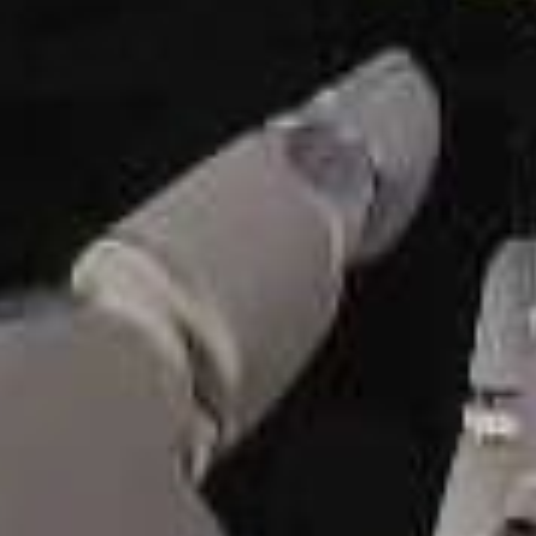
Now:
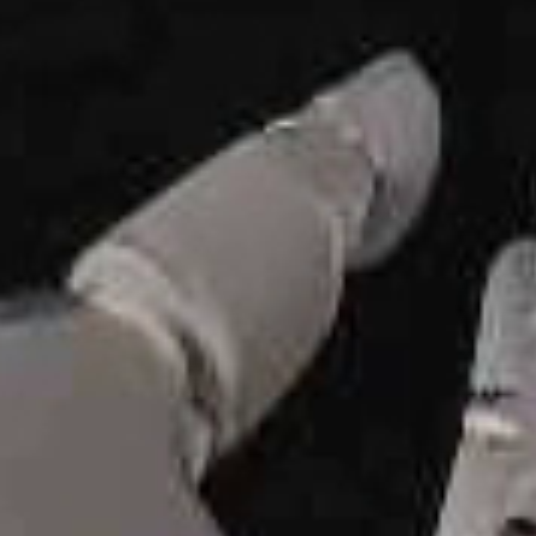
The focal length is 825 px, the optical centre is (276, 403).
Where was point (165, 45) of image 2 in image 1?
out of view
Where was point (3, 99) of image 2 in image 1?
[6, 23]
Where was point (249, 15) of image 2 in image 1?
out of view
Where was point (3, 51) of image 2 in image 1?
out of view
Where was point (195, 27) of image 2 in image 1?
out of view
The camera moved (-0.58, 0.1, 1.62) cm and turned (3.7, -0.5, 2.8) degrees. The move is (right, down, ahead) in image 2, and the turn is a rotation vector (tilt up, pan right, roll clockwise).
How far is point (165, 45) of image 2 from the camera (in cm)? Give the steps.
Match in image 1: out of view, so can't triangulate
Depth by eye ≈ 86.2 cm
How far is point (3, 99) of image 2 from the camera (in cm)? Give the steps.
Match in image 1: (6, 23)
Lens distortion: too large to triangulate
Depth by eye ≈ 85.6 cm
